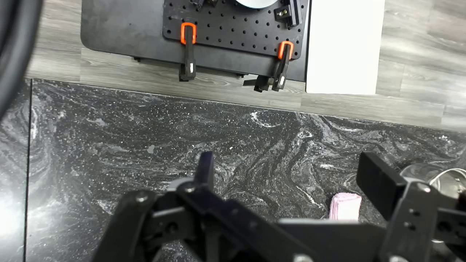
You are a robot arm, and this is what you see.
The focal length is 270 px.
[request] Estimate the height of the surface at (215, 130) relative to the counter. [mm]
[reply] 0 millimetres.
